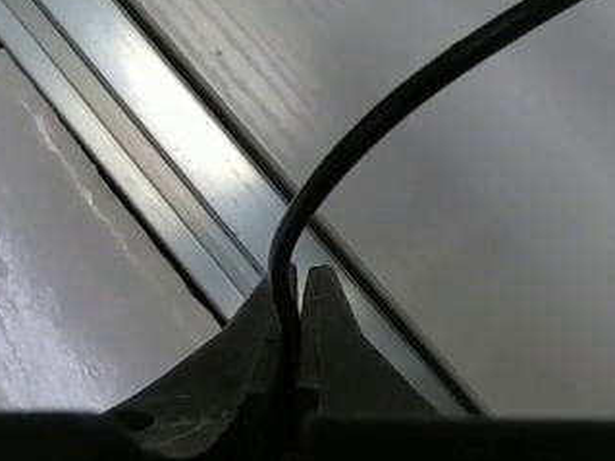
### What distance is the spot at pixel 240,375 from the camera at, in centimeters?
9.2

### Estimate the camera's range to the spot at pixel 421,72. In centimeters, please.
23.3

### The spot at pixel 305,184 closer than 30 cm to the lens? True or false?
True.

### Give me the range from the camera to the spot at pixel 39,353. In centimeters, please.
22.1

